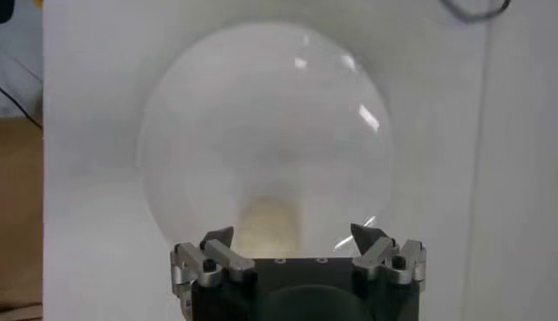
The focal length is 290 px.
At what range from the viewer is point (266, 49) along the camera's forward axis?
13.33 inches

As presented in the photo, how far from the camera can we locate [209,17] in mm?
331

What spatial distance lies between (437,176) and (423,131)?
0.074 meters

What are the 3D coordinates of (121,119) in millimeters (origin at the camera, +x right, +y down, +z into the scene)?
(-175, -51, 312)

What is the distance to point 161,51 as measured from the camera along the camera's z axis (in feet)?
1.048

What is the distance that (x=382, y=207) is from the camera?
0.403 m

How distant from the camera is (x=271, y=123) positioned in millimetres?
355

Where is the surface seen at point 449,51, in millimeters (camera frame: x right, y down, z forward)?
(254, -172, 429)

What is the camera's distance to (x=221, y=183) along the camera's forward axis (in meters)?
0.342

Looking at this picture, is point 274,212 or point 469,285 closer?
point 274,212

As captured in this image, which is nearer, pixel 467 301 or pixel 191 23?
pixel 191 23

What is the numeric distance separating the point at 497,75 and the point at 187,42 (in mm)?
469

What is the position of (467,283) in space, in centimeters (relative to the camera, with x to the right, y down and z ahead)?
(30.7, 19.3, 46.8)

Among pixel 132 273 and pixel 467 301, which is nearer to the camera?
pixel 132 273

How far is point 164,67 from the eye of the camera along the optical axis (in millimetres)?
321

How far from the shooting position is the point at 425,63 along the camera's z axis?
41.9cm

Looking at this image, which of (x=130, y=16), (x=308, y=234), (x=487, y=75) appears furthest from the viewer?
(x=487, y=75)

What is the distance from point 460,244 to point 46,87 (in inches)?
23.33

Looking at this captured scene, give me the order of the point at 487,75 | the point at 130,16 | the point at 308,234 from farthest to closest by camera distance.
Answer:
the point at 487,75, the point at 308,234, the point at 130,16

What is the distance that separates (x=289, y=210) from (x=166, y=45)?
242mm

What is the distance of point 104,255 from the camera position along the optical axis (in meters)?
0.315

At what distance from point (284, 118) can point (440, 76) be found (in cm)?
25.6

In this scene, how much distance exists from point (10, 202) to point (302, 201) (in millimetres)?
1071
